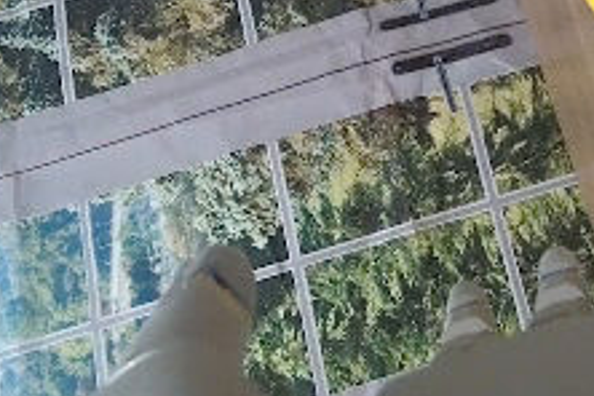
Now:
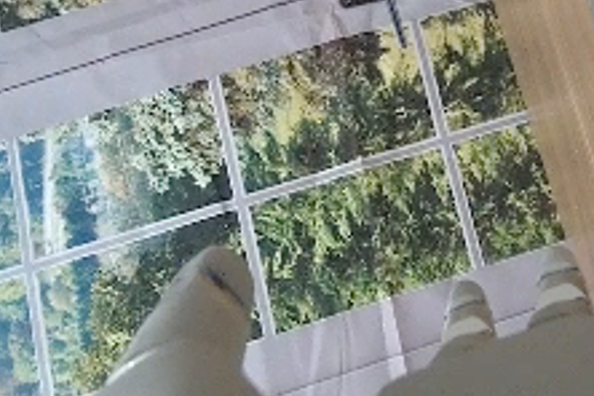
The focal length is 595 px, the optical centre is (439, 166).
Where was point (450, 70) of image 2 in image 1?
[499, 134]
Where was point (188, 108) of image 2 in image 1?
[248, 171]
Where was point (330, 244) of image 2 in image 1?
[382, 306]
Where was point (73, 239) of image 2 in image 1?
[138, 298]
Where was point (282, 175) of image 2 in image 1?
[336, 236]
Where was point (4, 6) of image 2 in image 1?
[79, 75]
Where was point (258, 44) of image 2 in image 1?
[314, 109]
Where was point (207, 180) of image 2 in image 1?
[264, 241]
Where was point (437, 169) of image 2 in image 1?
[487, 231]
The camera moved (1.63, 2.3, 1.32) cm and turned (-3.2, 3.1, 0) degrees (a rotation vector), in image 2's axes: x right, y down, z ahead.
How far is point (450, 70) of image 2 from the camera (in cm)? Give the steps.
Match in image 1: (499, 134)
Lens distortion: small, but non-square pixels can throw off triangulation
Estimated depth: about 57.6 cm
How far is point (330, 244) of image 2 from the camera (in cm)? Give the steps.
Match in image 1: (382, 306)
Lens distortion: small, but non-square pixels can throw off triangulation
Estimated depth: about 54.8 cm
